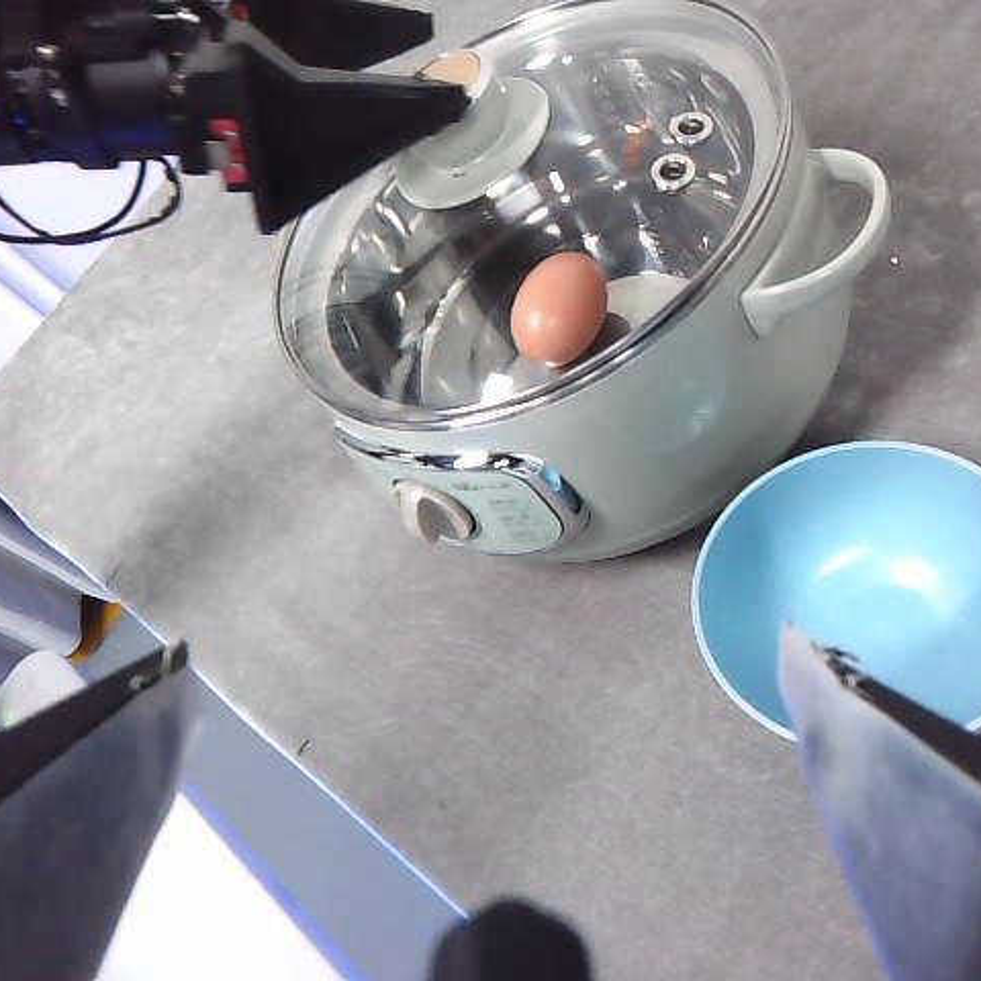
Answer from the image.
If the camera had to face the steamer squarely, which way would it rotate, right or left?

right

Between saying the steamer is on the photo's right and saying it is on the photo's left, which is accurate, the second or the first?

the first

